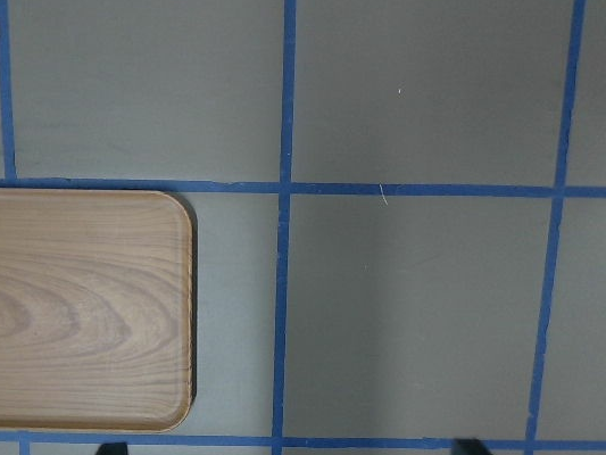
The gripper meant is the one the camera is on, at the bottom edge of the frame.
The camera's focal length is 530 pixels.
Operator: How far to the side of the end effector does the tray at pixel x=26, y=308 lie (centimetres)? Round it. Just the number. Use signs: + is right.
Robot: -21
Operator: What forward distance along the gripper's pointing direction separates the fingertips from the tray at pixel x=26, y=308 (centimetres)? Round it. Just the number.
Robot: 32
